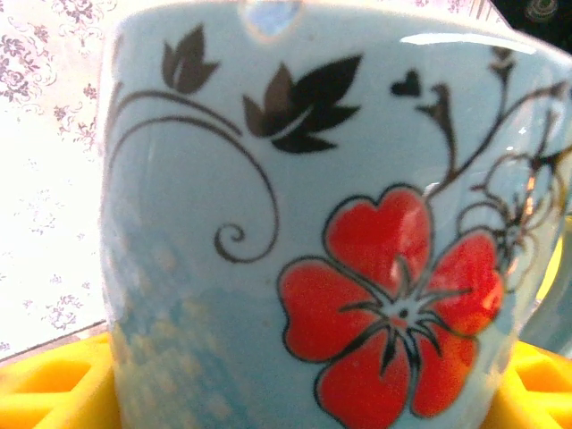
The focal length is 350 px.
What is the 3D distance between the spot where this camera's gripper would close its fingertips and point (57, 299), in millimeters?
397

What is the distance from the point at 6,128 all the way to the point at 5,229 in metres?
0.096

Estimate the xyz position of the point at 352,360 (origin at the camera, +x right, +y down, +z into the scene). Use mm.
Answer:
(9, 21, 51)

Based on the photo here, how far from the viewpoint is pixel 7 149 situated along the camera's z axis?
0.996 feet

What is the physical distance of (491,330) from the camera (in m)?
0.054

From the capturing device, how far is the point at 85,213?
369mm

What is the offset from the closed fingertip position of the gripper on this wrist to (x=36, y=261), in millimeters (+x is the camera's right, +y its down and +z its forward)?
(-262, 13, 263)

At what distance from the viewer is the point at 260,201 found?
48 mm

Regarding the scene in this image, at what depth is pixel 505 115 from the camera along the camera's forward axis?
4.7 centimetres

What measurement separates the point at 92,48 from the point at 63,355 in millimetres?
330

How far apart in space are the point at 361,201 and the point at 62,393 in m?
0.061

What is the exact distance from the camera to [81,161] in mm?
347

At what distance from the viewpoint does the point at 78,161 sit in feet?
1.130

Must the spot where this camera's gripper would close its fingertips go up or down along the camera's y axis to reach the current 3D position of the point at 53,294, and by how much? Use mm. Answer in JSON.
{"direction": "down", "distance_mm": 52}

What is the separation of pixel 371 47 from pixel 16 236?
40.3cm

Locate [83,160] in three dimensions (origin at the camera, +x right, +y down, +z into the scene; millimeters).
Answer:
(-207, -55, 347)

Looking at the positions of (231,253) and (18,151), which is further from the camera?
(18,151)

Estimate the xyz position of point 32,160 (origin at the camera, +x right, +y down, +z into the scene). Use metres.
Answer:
(-0.238, -0.050, 0.319)

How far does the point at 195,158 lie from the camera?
0.049 meters

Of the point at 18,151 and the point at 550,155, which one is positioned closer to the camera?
the point at 550,155

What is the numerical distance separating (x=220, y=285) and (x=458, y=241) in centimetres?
3.5

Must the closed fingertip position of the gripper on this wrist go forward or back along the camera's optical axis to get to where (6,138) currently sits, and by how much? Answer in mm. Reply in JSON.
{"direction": "forward", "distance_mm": 208}

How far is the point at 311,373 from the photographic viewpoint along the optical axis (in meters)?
0.051
